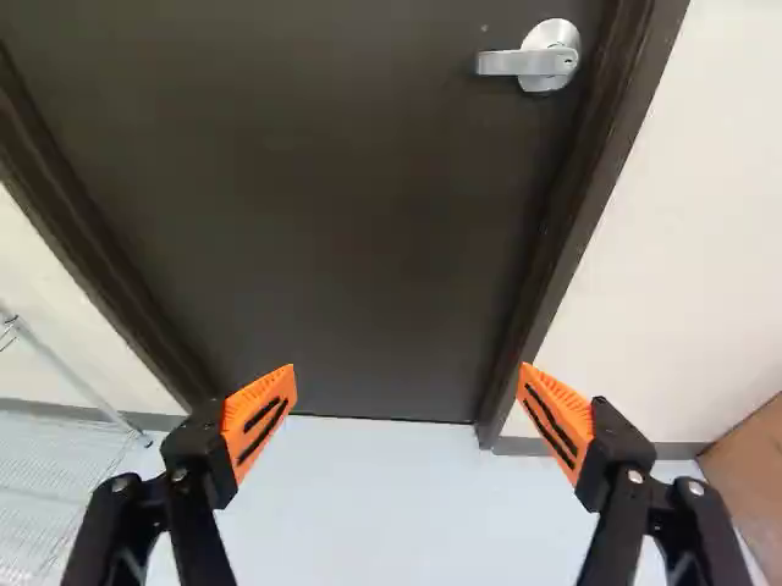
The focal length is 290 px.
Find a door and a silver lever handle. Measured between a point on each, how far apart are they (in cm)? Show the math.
Door: at (304, 221), depth ≈ 55.9 cm
Silver lever handle: at (530, 59), depth ≈ 34.8 cm
Gap across the image ≈ 36.9 cm
Depth gap = 55.9 - 34.8 = 21.1 cm
Straight-line distance = √(gap across the image² + depth gap²) = √(36.9² + 21.1²) = 42.5 cm
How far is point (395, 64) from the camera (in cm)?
38.9
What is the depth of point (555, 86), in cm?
36.8
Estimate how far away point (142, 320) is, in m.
0.737
